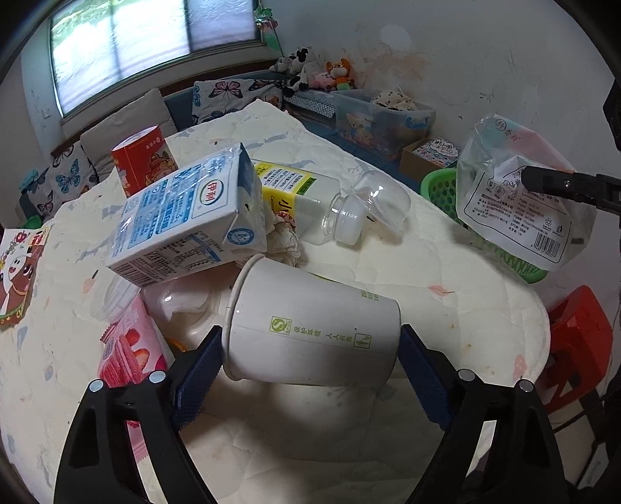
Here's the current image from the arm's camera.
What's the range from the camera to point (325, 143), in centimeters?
36.1 centimeters
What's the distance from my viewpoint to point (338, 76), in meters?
1.092 meters
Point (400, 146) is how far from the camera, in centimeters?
85.8 centimeters
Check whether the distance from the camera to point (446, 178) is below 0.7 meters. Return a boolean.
True
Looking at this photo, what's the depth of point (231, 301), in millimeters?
106 millimeters
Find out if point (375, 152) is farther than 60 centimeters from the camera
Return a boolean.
True
